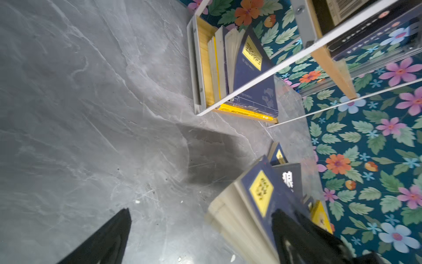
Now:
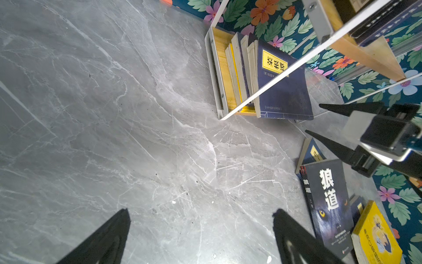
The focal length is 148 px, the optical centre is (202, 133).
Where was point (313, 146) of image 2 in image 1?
[279, 150]
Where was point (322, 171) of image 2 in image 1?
[284, 174]
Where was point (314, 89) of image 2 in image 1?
[283, 98]
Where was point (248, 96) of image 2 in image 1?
[227, 93]
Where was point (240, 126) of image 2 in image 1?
[216, 124]
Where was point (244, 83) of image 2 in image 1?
[224, 80]
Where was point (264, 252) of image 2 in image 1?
[229, 250]
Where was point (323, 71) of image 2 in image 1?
[291, 83]
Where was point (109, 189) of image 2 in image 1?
[52, 185]
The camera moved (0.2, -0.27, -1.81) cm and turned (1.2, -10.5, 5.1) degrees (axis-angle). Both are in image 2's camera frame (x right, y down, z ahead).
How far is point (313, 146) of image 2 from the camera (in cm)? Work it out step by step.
Same point in image 1: (279, 150)
Lens distortion: small
Without the rotation = (279, 150) rotated by (-1.2, 10.5, -5.1) degrees = (319, 146)
Disparity in x = 319 - 313 = 6 px, too small to triangulate
Depth ≈ 42.7 cm
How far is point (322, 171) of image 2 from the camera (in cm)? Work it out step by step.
Same point in image 1: (284, 174)
Lens distortion: small
Without the rotation = (284, 174) rotated by (-1.2, 10.5, -5.1) degrees = (329, 173)
Disparity in x = 329 - 322 = 7 px, too small to triangulate
Depth ≈ 38.0 cm
